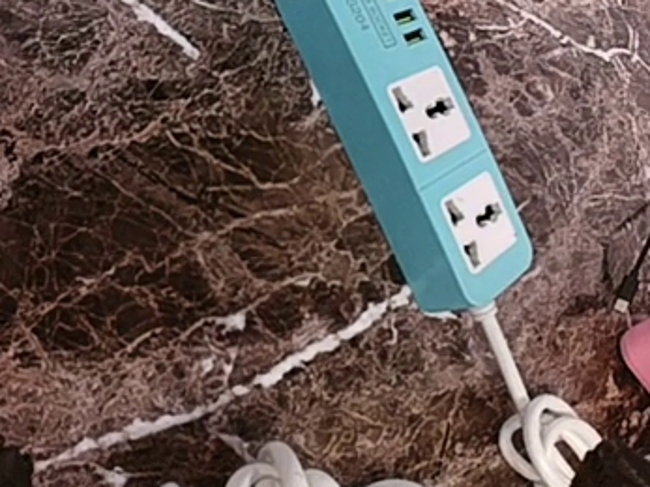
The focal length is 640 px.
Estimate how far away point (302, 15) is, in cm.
26.1
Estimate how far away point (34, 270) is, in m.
0.196
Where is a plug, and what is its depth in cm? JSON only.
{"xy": [351, 12], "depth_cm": 25.2}
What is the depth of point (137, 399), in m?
0.201
